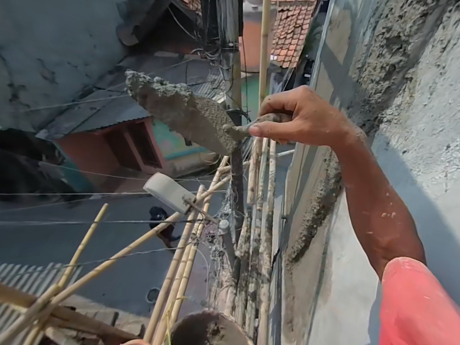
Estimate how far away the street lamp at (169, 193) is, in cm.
126.0
